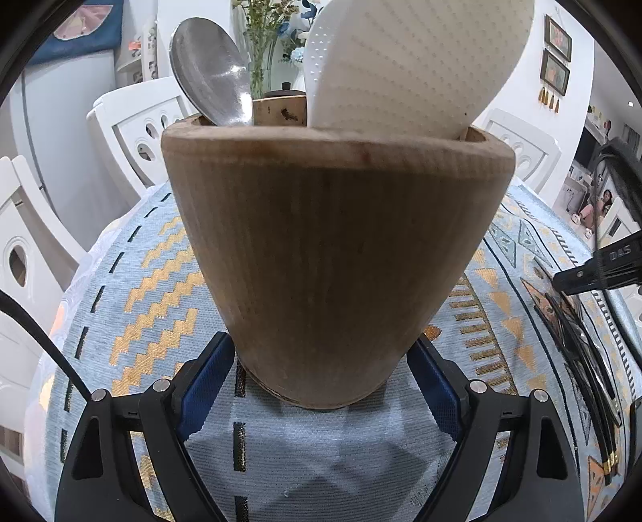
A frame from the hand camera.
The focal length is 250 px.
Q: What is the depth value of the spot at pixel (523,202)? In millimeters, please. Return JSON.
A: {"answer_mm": 355}
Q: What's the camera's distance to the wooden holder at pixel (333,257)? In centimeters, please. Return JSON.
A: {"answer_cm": 4.7}
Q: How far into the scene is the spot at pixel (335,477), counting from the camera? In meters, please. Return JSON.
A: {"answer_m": 0.092}
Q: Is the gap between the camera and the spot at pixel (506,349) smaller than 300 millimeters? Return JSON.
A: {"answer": true}
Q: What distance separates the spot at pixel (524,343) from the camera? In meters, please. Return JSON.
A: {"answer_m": 0.146}
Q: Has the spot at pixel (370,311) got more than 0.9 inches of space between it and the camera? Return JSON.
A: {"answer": true}
